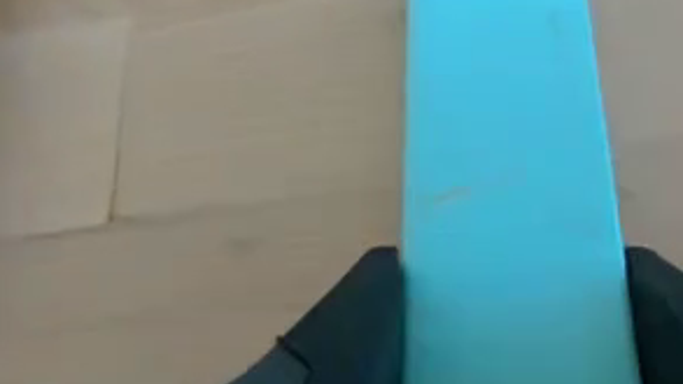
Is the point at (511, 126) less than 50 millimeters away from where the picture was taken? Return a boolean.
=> False
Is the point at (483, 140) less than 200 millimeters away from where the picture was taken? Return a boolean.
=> True
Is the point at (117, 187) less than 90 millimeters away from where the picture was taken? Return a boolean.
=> False
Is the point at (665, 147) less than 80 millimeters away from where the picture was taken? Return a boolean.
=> False
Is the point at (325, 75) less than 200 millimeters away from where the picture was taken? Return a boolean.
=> True
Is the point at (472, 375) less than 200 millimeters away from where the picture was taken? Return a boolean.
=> True
